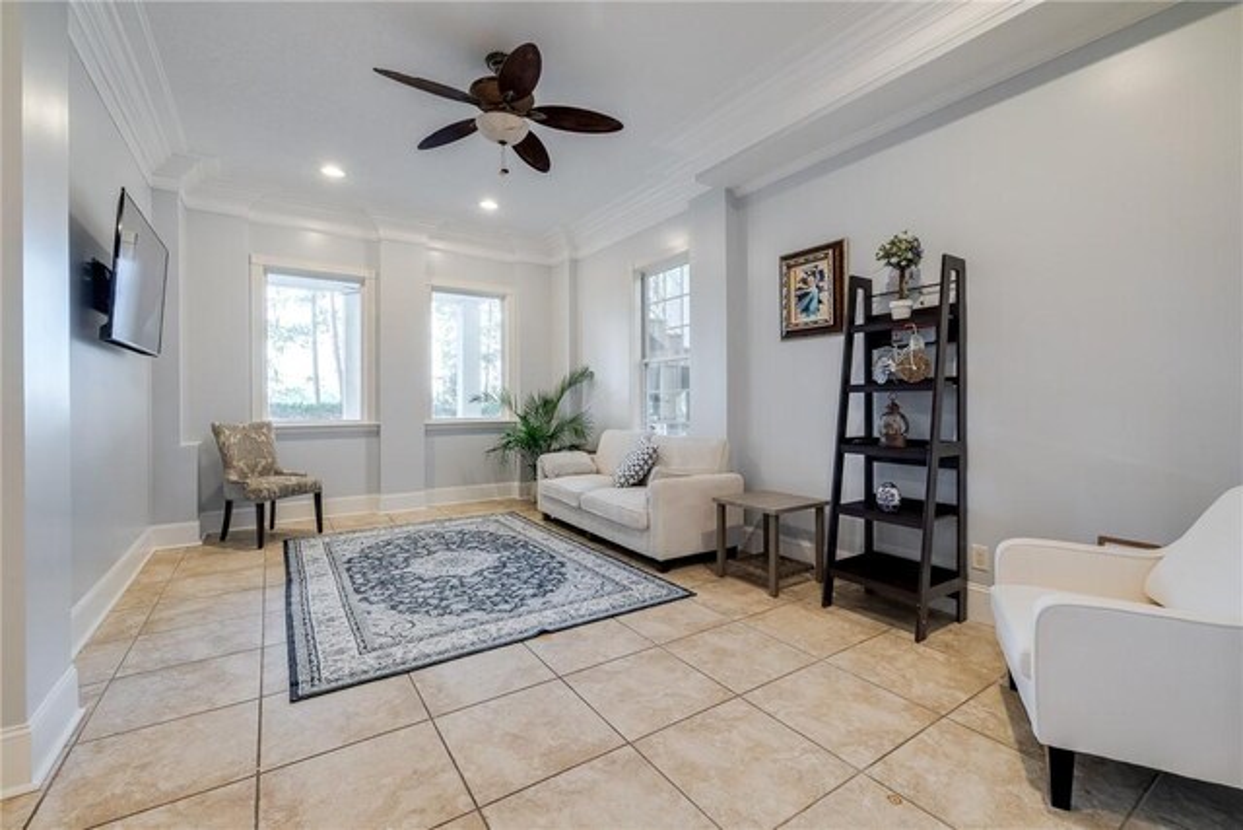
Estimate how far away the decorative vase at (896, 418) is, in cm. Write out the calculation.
Opposite edges: (893, 396), (893, 447)
True span ≈ 25.1 cm
Span in the image = 447 − 396 = 51 px
Focal length ≈ 540 px
Distance from the camera = focal length × true span ÷ span in the image = 540 × 25.1 ÷ 51 = 265.8 cm
